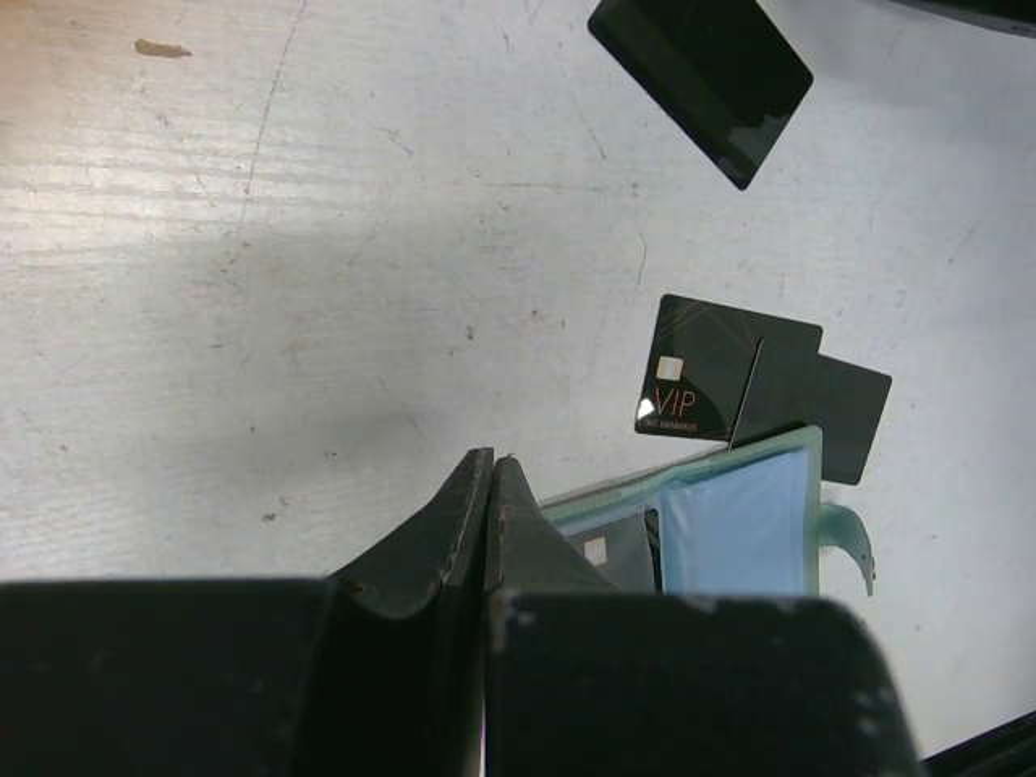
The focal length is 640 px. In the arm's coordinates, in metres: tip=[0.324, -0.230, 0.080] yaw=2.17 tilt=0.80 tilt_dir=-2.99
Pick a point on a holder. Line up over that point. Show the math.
Holder: pixel (737, 518)
Where the gripper would land: (420, 414)
Gap right in the picture ~ 0.128 m
Gap up in the picture ~ -0.051 m
Picture right, in the arm's axes = (cos(yaw), sin(yaw)) = (cos(2.17), sin(2.17)) = (-0.564, 0.826)
Picture up, in the arm's axes = (-sin(yaw), cos(yaw)) = (-0.826, -0.564)
Move = gap right * picture right + gap up * picture up = 0.128 * (-0.564, 0.826) + (-0.051) * (-0.826, -0.564) = (-0.030, 0.134) m
Target = tip + move = (0.324, -0.230) + (-0.030, 0.134) = (0.294, -0.096) m
Distance to move = sqrt((-0.030)**2 + 0.134**2) = 0.137 m
Lined up before the move (within 0.02 m)? 0.137 >= 0.02, so no
